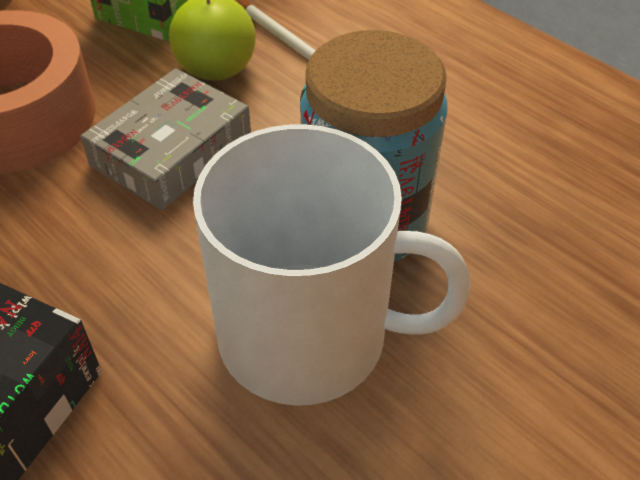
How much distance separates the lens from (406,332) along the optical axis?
387 millimetres

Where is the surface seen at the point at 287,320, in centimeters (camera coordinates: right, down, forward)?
(-1.4, 3.4, 33.0)

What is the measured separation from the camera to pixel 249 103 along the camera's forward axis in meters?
0.537

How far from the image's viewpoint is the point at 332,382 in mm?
376

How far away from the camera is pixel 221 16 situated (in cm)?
51.4

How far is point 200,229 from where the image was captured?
322 mm

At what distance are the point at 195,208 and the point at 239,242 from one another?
7.6 cm

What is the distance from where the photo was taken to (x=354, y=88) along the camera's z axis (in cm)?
36.9

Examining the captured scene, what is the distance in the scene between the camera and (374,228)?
38.3 centimetres

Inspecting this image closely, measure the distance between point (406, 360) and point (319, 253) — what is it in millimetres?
77

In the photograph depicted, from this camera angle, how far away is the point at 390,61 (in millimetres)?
382

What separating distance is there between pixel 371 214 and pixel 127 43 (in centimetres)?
29.7

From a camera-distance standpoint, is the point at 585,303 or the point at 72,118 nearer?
the point at 585,303

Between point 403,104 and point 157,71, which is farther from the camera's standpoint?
point 157,71

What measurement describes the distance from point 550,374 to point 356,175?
5.75 inches

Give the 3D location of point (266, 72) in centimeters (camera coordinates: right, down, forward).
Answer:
(-3.9, -12.1, 56.0)

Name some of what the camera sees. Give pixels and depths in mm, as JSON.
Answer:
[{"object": "mug", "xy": [307, 225], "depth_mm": 414}]

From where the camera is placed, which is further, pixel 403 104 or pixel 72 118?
pixel 72 118
